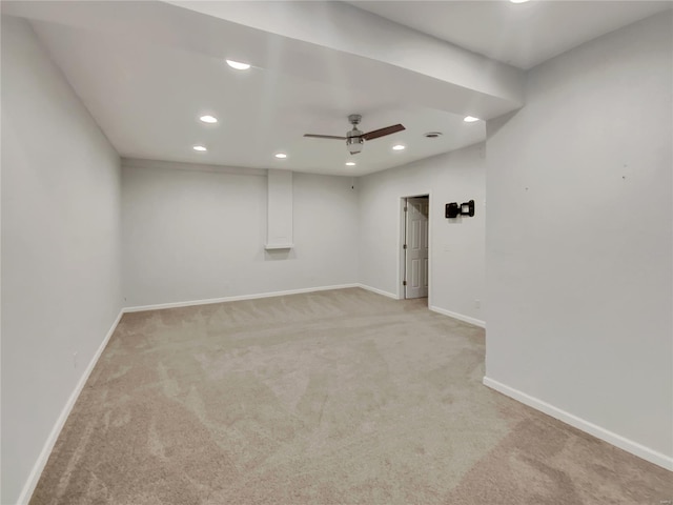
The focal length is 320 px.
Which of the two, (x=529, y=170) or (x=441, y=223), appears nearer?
(x=529, y=170)

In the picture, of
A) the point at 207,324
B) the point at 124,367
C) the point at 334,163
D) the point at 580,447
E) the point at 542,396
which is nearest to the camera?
the point at 580,447

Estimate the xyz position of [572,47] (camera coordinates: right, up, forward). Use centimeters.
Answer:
(161, 139, 219)

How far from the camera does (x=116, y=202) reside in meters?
4.74

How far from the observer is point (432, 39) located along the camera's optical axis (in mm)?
2061

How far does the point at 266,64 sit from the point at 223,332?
3492 millimetres

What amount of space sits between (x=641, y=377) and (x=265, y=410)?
2.52 meters

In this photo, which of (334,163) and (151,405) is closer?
(151,405)

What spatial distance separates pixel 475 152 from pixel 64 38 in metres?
4.56

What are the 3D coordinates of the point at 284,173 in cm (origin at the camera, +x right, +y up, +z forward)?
(-105, 160, 648)

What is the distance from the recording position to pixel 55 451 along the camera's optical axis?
2020 mm

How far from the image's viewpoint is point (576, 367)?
89.5 inches

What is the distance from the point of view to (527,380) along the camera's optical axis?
102 inches

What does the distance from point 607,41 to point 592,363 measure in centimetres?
210

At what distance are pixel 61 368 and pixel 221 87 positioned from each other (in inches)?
97.0

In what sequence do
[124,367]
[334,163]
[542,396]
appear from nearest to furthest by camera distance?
[542,396] < [124,367] < [334,163]

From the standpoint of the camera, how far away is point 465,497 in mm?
1690

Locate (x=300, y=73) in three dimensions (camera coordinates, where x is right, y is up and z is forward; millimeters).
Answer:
(-227, 1122, 2014)

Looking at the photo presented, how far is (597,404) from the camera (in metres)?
2.17

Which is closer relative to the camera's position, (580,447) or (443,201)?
(580,447)

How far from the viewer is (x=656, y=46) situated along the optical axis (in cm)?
186

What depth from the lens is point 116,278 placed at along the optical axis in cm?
475

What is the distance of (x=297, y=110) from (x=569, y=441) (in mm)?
3487
